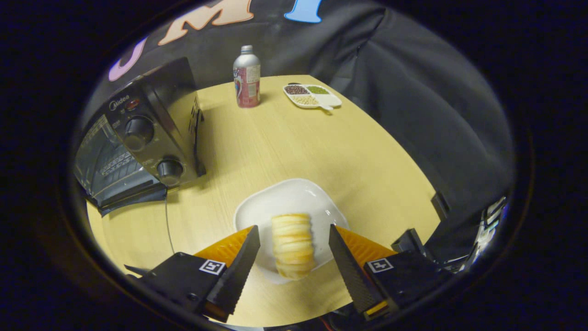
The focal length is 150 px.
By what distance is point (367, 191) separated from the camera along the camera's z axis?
24.2 centimetres

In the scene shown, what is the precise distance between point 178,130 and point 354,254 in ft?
0.727

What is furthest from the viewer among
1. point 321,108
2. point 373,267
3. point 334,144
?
point 321,108

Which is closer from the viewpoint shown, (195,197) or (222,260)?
(222,260)

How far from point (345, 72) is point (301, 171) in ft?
2.670

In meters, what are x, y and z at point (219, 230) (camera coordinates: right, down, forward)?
(-0.109, 0.094, 0.175)

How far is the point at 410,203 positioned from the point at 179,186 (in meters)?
0.434

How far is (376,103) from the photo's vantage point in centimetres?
67.9

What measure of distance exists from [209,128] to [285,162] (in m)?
0.201

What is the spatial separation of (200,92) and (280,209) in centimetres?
56.1

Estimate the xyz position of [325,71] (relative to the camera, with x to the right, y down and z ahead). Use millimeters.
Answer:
(145, -582, 588)

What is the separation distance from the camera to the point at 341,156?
0.279 metres

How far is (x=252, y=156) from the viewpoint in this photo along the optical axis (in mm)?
252

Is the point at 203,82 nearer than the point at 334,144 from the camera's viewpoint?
No

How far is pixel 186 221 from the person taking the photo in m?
0.171

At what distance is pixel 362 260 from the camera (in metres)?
0.074

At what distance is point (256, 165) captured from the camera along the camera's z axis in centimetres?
24.3

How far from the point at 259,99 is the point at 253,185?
0.275 m

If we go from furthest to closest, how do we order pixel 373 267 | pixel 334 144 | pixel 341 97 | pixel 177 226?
pixel 341 97 > pixel 334 144 > pixel 177 226 > pixel 373 267

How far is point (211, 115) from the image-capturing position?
311 mm

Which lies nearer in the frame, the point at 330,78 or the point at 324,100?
the point at 324,100

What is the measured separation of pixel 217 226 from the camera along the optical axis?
177 mm

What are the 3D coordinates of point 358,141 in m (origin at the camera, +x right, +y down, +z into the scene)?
(0.135, -0.077, 0.311)
